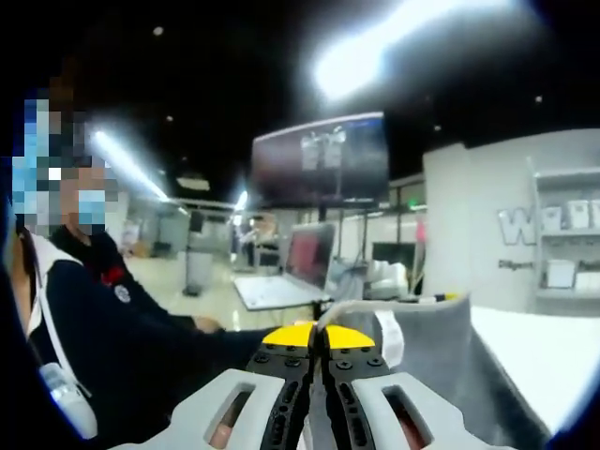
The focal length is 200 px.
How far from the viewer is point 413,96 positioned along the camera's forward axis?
1.65 metres

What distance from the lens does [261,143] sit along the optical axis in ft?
2.70

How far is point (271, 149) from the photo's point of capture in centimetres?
79.0

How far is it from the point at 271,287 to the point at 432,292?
2.49 metres

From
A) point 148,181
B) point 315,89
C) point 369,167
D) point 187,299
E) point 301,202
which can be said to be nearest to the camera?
point 369,167

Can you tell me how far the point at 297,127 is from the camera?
2.392 ft

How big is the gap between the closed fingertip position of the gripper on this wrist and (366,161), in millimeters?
573

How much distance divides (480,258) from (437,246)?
2.176 ft

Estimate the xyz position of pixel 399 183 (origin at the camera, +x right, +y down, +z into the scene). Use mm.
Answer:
(1735, -1017, 3634)

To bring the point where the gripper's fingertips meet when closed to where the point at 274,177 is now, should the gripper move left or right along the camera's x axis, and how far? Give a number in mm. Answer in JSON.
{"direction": "left", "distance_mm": 169}

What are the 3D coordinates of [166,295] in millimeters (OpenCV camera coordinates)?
(-2434, 1025, 2529)

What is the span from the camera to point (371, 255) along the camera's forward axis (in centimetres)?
399.6

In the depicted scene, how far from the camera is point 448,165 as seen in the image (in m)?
2.24

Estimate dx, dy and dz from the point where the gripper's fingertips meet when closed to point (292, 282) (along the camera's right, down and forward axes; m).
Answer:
(-0.092, 0.139, 0.650)

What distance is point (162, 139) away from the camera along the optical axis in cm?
242.9

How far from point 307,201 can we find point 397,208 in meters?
3.57

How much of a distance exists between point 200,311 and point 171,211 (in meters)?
3.59

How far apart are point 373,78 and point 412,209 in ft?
8.46

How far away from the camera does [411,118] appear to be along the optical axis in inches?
80.68

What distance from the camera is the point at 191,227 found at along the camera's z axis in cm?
300.2

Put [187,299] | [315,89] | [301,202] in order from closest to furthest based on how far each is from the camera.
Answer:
1. [301,202]
2. [315,89]
3. [187,299]

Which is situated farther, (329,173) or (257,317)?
(257,317)

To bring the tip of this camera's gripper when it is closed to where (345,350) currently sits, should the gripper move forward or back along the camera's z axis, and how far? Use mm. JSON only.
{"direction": "back", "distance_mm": 47}

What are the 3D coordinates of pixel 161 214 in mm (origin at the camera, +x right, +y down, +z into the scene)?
(-4157, -546, 4293)

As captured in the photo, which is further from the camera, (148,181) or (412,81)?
(148,181)

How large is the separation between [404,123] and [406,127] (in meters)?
0.11

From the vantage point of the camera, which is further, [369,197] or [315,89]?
[315,89]
